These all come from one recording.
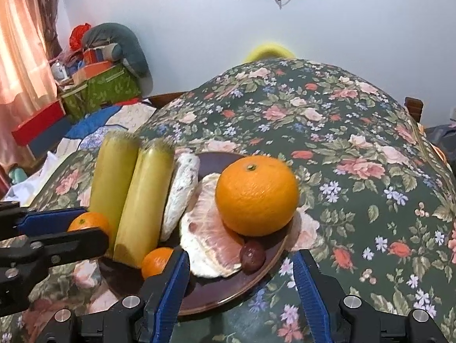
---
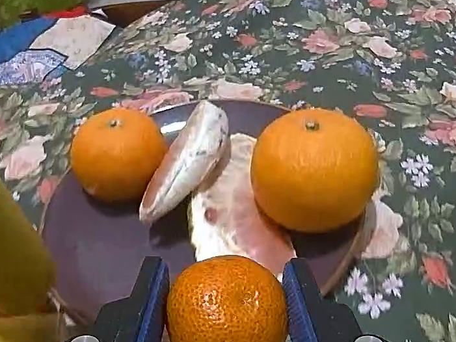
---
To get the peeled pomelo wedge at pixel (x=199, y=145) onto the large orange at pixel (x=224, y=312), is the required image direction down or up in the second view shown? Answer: down
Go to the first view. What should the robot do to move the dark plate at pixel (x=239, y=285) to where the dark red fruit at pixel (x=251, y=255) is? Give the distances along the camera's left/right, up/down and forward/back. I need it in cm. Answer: right 0.9 centimetres / up 2.0 centimetres / forward 1.1 centimetres
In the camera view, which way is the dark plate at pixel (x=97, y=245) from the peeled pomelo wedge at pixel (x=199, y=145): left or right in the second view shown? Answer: left
